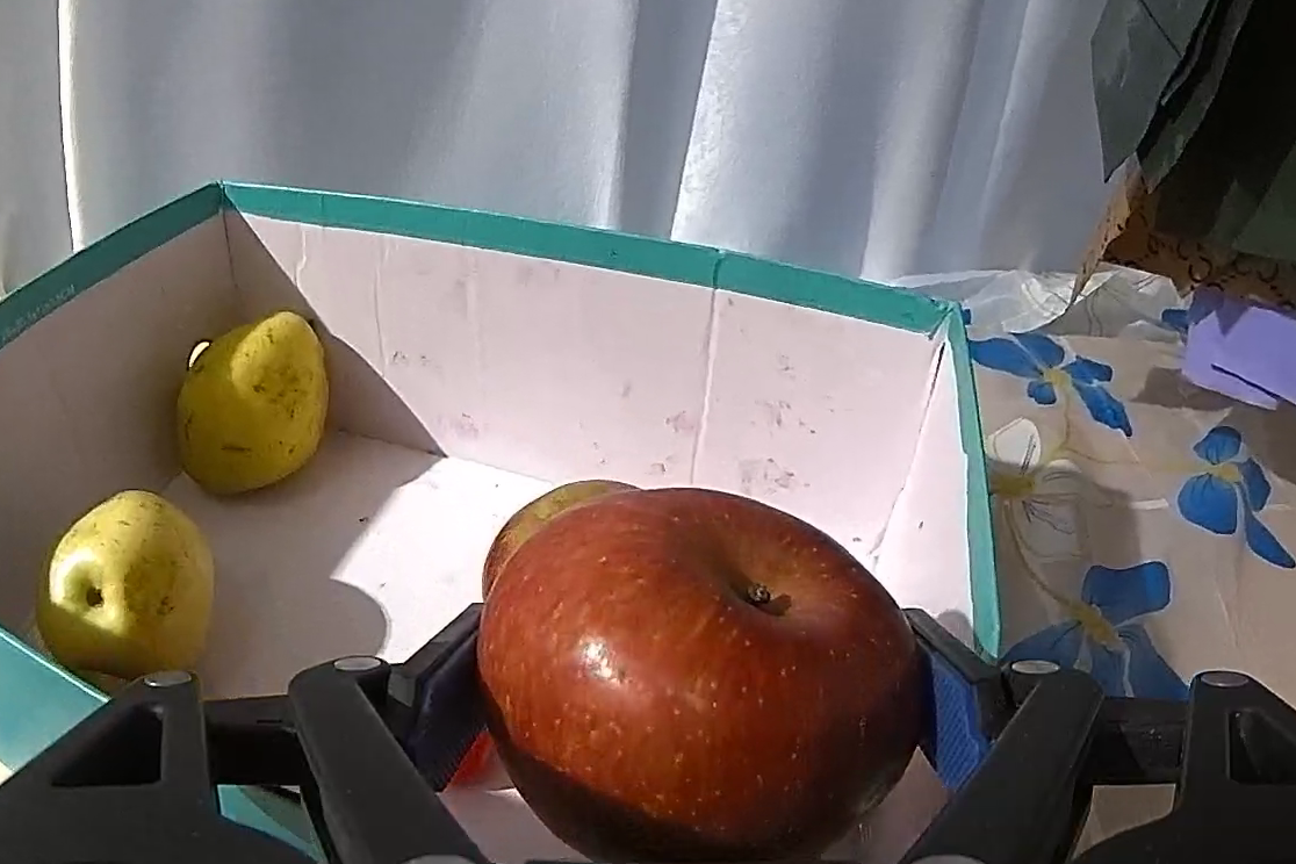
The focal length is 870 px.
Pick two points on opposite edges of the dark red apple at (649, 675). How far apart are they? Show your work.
True size ≈ 5.7 cm
Opposite edges: (479, 675), (920, 675)
Size in the image = 920 − 479 = 441 px
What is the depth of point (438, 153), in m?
0.436
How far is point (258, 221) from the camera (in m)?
0.305
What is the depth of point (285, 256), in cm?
31.0
